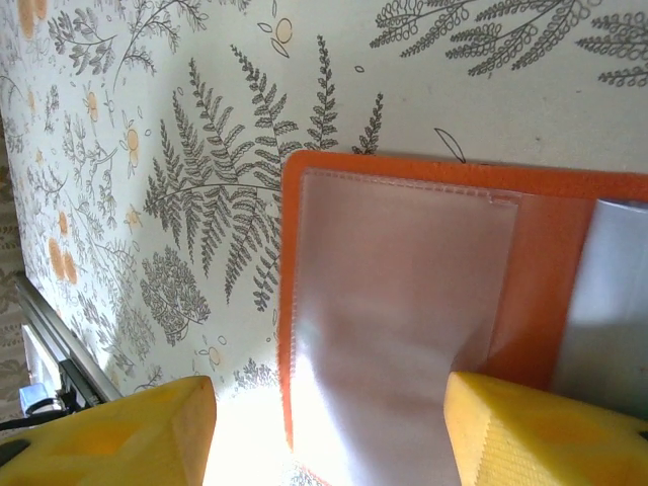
Query: need distance the flowered cloth @ (203, 152) to the spot at pixel (521, 303)
Answer in cm.
Result: 13.5 centimetres
Query: Length of the straight line joining the spot at pixel (239, 61) and the spot at pixel (512, 52), in cm?
Result: 9.5 centimetres
Query: does the spot at pixel (512, 52) exceed 10 centimetres in distance from the camera
Result: no
Query: Given 7.6 centimetres, is the holder @ (405, 294) nearer the camera than that?
Result: no
Query: I'm trying to tell which is farther from the camera, the flowered cloth @ (203, 152) or the spot at pixel (353, 248).
Result: the flowered cloth @ (203, 152)
